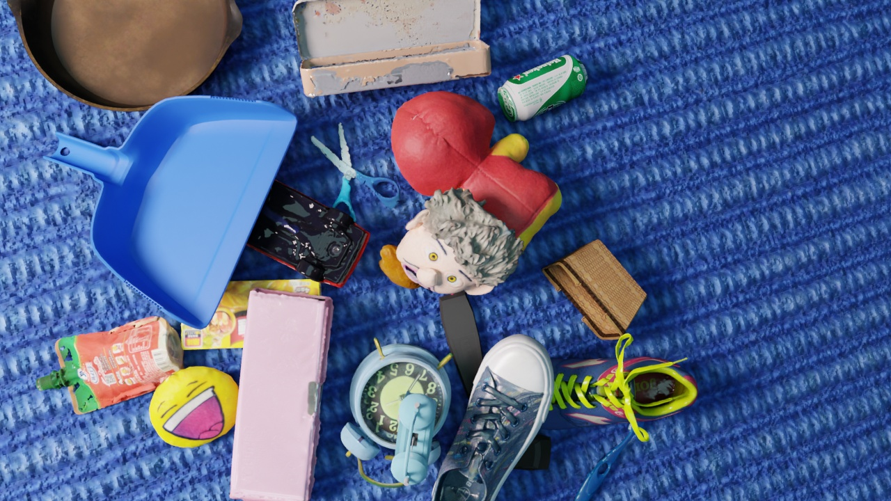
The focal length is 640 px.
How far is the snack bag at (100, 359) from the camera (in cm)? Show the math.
Edges: (36, 386), (183, 351)
Actual span ≈ 16.5 cm
Span in pixels = sqrt((183 - 36)^2 + (386 - 351)^2) = 151 px
Distance from the camera = focal length * actual span / span in pixels = 640 * 16.5 / 151 = 69.9 cm
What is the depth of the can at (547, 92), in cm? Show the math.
Edges: (500, 106), (586, 70)
Actual span ≈ 11.1 cm
Span in pixels = sqrt((586 - 500)^2 + (106 - 70)^2) = 93 px
Distance from the camera = focal length * actual span / span in pixels = 640 * 11.1 / 93 = 76.4 cm
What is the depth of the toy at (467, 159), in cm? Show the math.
Edges: (393, 120), (561, 203)
Actual span ≈ 21.3 cm
Span in pixels = sqrt((561 - 393)^2 + (203 - 120)^2) = 187 px
Distance from the camera = focal length * actual span / span in pixels = 640 * 21.3 / 187 = 72.9 cm
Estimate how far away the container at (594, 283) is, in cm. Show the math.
Edges: (561, 258), (625, 332)
Actual span ≈ 11.4 cm
Span in pixels = sqrt((625 - 561)^2 + (332 - 258)^2) = 98 px
Distance from the camera = focal length * actual span / span in pixels = 640 * 11.4 / 98 = 74.4 cm
